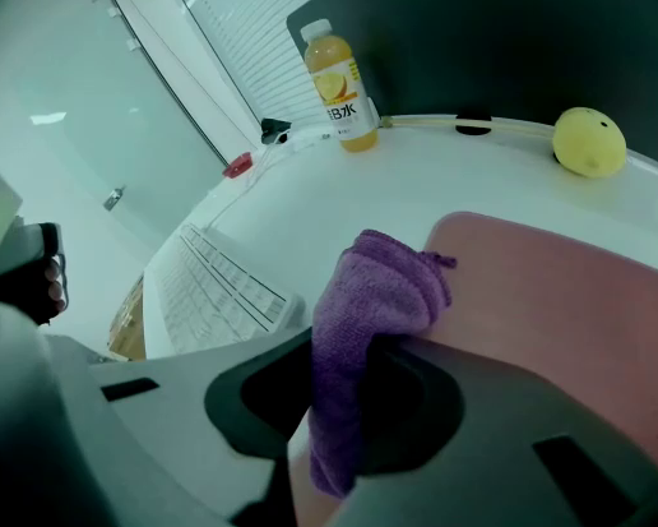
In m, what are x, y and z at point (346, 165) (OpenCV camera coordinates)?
(0.025, -0.148, 0.268)

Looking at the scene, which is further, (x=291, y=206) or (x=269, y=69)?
(x=269, y=69)

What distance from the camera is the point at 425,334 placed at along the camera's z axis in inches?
4.68

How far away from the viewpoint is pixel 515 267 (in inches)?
4.22

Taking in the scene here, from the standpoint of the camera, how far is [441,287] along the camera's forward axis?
9.5 centimetres

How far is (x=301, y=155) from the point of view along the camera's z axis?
358mm

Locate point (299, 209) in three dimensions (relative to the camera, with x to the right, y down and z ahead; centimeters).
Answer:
(-4.2, -7.3, 25.6)

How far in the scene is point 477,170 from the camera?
6.41 inches

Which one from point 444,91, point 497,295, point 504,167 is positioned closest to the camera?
point 497,295

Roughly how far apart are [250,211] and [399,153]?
0.847ft

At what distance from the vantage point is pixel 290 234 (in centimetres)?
23.5

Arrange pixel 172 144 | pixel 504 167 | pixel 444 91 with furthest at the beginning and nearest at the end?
1. pixel 172 144
2. pixel 444 91
3. pixel 504 167

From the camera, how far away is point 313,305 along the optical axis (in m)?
0.170

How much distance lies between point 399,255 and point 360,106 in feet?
0.800

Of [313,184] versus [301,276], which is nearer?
[301,276]

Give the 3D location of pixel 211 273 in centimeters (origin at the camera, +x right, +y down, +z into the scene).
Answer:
(-13.3, 1.4, 20.2)

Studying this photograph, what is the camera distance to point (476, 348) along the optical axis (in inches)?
3.93

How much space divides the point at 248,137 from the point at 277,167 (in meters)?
1.327

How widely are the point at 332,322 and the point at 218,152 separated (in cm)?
167.9

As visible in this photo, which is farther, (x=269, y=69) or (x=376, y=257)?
(x=269, y=69)

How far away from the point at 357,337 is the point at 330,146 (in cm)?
35.4

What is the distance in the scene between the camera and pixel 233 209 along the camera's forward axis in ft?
1.158

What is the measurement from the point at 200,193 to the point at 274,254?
1563mm
